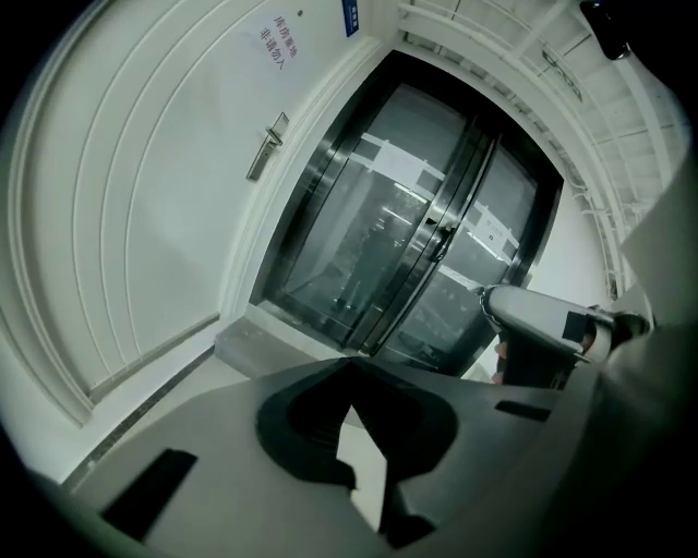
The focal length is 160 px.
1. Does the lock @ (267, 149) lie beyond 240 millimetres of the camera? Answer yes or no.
yes
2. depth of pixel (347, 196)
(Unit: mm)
1037
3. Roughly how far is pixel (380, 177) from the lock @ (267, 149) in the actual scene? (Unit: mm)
712
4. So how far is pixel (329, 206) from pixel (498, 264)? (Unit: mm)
1378
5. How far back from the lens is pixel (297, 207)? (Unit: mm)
1016
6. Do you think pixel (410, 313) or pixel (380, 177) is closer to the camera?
pixel (380, 177)
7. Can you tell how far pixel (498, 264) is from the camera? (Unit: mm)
1046
